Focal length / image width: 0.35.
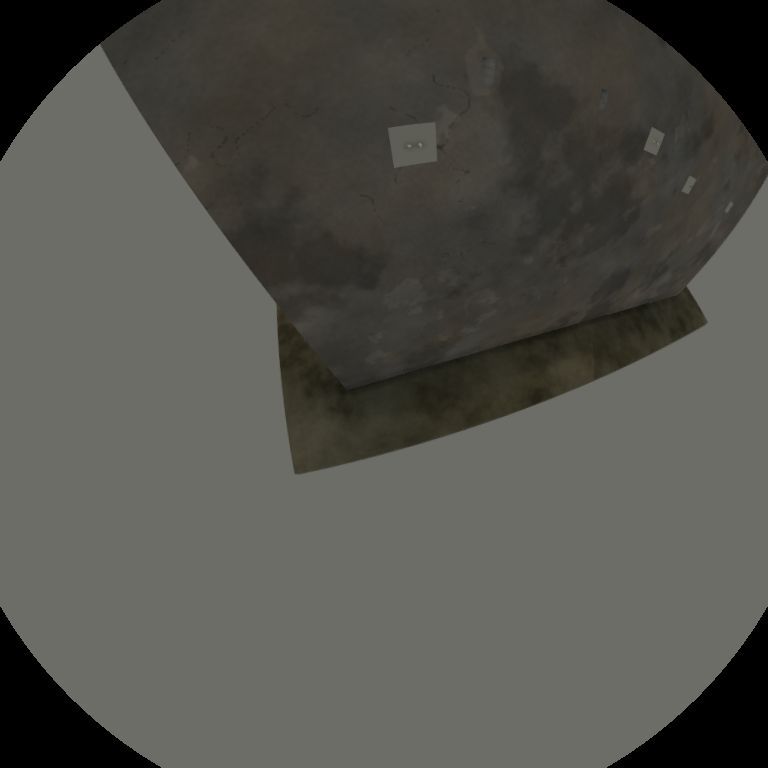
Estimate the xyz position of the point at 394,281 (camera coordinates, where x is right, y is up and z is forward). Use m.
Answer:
(0.026, 0.253, 0.626)

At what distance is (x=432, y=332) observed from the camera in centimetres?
90.5

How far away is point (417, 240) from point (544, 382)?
0.909 m

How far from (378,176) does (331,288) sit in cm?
29.1

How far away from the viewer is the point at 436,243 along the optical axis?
0.535m

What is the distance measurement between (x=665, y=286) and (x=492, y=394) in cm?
147.6

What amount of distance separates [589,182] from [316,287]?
0.730 meters

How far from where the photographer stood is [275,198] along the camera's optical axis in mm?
346

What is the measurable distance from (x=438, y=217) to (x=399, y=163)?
15.5 centimetres

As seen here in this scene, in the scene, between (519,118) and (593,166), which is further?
(593,166)

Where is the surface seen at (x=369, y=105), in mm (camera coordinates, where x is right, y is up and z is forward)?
(-21, 399, 233)

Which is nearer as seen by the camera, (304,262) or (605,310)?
(304,262)

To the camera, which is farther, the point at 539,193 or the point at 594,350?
the point at 594,350

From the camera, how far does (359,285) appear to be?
61.0cm

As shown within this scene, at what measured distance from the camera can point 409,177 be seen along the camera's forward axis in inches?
14.57

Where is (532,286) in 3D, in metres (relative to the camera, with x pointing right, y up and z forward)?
(0.499, 0.328, 0.763)

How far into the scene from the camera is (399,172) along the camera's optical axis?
0.358 metres

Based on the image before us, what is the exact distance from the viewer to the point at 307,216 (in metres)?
0.400

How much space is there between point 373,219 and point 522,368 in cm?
95.9

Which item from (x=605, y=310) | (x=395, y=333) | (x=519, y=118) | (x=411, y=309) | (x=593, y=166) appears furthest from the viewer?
(x=605, y=310)

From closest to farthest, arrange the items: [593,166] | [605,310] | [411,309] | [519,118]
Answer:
[519,118], [593,166], [411,309], [605,310]

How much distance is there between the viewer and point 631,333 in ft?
3.489

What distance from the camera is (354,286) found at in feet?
1.996
